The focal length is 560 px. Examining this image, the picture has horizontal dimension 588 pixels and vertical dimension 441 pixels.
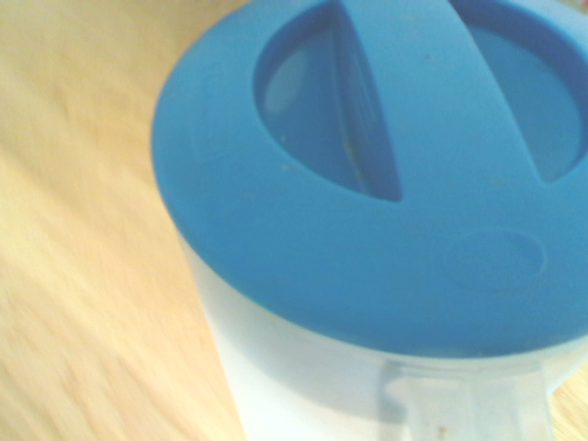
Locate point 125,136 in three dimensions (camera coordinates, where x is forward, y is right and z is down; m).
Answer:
(0.414, -0.125, -0.058)

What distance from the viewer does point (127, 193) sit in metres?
0.398

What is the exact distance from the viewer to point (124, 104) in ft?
1.388

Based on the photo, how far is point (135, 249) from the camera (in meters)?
0.382

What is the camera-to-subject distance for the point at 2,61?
0.423m

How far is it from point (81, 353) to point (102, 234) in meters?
0.080

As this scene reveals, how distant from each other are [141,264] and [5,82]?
0.581ft

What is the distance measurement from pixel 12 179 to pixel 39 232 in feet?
0.148

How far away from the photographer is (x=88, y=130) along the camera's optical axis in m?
0.413

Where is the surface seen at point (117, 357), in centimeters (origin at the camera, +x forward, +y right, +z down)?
(36.3, -11.5, 9.2)

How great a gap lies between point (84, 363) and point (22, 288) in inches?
2.59

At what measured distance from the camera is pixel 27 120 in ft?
1.347

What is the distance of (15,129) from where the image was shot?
16.03 inches

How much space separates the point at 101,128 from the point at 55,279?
0.116 meters

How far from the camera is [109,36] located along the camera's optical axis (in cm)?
44.1

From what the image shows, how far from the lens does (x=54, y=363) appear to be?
36.2 cm

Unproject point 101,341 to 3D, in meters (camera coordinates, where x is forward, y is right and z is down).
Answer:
(0.367, -0.126, 0.082)

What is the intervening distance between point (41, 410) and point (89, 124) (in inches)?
7.86
